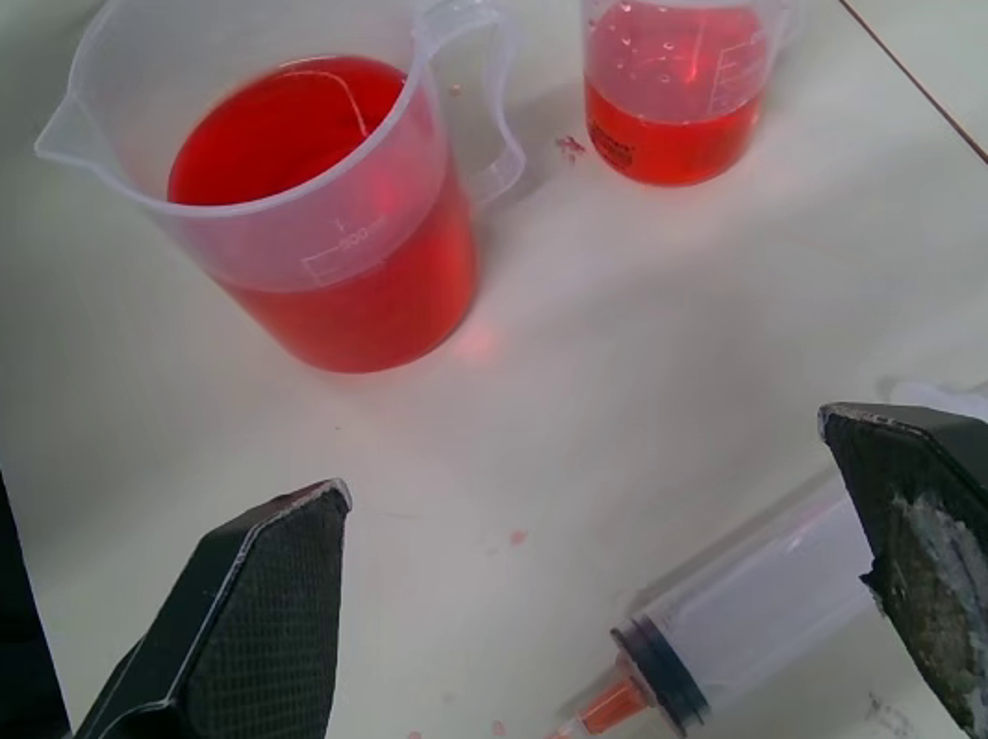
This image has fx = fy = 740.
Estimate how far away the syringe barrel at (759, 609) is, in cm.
20.6
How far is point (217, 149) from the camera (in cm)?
21.6
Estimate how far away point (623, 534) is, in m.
0.231
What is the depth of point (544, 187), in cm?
27.6
